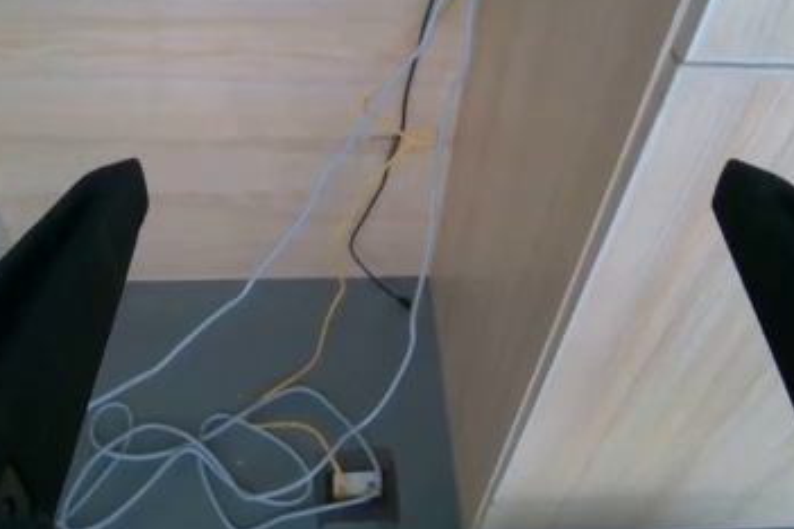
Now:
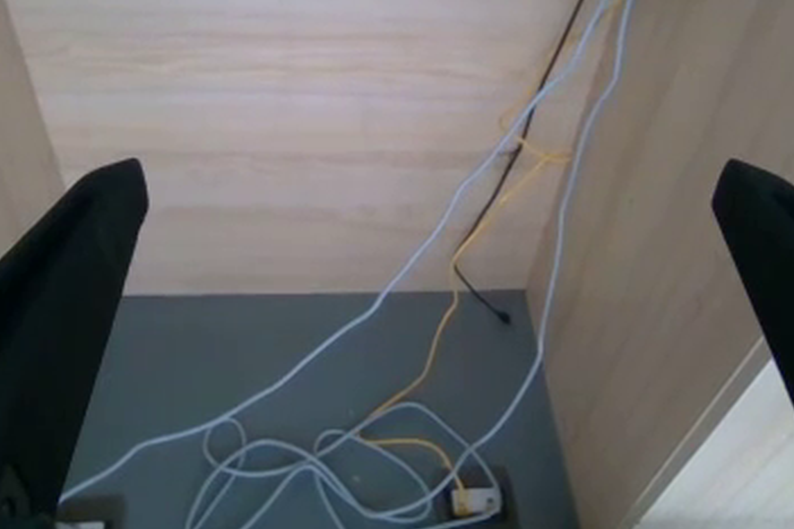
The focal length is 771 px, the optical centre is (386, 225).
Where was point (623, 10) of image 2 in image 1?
out of view
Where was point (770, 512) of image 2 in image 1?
[624, 492]
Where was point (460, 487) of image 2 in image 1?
[338, 470]
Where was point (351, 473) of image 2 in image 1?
[234, 457]
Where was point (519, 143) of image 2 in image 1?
[399, 127]
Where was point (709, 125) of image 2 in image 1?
[529, 102]
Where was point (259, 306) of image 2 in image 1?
[159, 291]
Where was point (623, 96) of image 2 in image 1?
[482, 77]
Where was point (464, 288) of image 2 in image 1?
[361, 274]
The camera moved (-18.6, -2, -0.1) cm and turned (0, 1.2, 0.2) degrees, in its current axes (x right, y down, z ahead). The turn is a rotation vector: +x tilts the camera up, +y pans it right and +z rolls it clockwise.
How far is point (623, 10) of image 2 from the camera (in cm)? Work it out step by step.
In image 1: out of view, so can't triangulate
Estimated depth ~ 89.5 cm
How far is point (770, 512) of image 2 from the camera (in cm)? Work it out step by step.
In image 1: (624, 492)
Lens distortion: small
Without the rotation = (624, 492) rotated by (0, -1.2, -0.2) degrees = (607, 490)
Shift in x = 607 - 770 = -163 px
Pixels from centre = 607 - 386 = 221 px
Depth = (focal length * move right - pixels from centre * move ahead) / shift = (771 * (-18.6) - 221 * (-0.1)) / (-163) = (-14340.6 - (-22.1)) / (-163) = -14318.5 / (-163) = 87.8 cm
